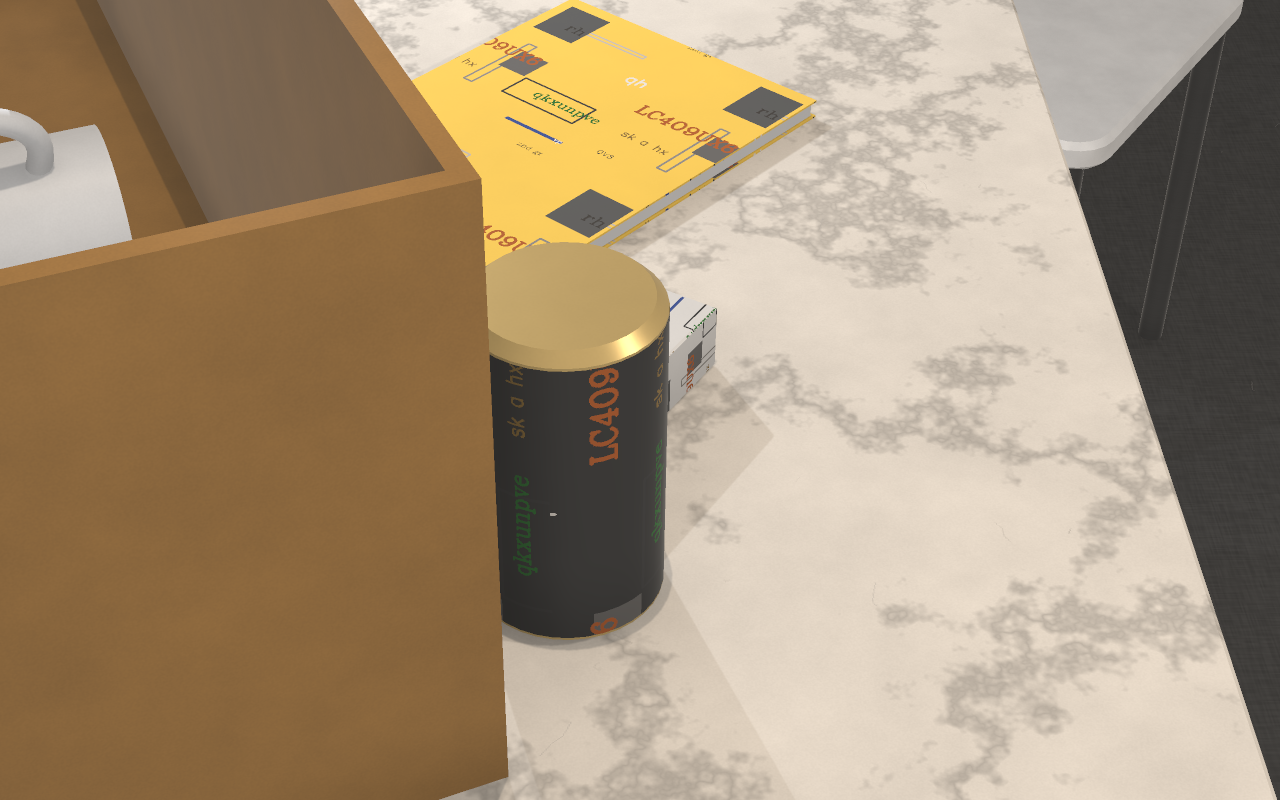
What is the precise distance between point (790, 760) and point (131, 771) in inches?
8.04

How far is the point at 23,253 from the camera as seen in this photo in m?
0.767

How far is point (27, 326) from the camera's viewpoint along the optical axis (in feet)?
1.530

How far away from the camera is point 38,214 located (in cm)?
76.7

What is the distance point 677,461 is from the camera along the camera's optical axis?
75.3cm

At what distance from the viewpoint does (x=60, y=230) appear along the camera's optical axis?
2.526 ft

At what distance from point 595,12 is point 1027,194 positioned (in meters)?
0.247

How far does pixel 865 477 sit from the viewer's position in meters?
0.747

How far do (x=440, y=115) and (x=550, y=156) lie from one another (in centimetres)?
6.3

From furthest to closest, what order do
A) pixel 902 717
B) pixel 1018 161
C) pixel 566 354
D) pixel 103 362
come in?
pixel 1018 161
pixel 902 717
pixel 566 354
pixel 103 362

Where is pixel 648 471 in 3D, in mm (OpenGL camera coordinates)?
(3, -23, -646)

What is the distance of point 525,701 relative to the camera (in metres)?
0.657

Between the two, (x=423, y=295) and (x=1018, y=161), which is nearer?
(x=423, y=295)

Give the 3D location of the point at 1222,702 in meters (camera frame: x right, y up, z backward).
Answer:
(0.191, -0.099, -0.660)

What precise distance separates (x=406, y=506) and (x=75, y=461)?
0.306 ft

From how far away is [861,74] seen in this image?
3.227 ft

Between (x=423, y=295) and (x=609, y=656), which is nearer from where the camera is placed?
(x=423, y=295)

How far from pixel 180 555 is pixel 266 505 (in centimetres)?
2.6

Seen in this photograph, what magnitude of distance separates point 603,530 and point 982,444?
0.606ft

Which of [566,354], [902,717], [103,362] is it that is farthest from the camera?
[902,717]

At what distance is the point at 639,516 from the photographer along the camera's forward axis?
65.3cm

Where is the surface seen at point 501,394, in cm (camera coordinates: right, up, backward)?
(-4.2, 0.2, -61.6)

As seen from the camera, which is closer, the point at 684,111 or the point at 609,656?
the point at 609,656
